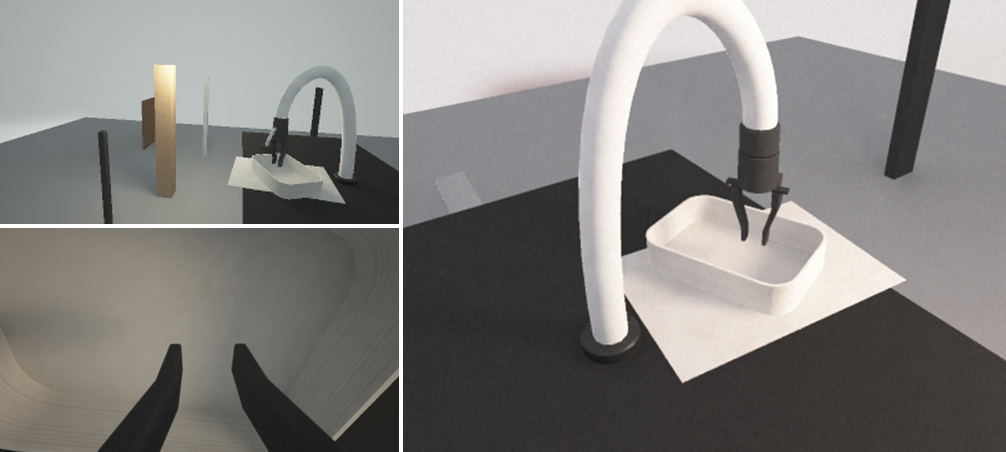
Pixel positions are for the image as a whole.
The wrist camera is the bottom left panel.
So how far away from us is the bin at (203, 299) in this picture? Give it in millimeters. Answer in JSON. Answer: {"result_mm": 133}
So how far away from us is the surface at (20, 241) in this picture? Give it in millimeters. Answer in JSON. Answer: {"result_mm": 113}
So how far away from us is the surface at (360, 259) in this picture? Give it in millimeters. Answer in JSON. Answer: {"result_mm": 115}
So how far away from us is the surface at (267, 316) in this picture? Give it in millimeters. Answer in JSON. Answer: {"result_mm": 140}
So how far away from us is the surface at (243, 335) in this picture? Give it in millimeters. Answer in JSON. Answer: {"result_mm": 149}
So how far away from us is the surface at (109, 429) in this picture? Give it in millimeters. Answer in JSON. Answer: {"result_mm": 156}
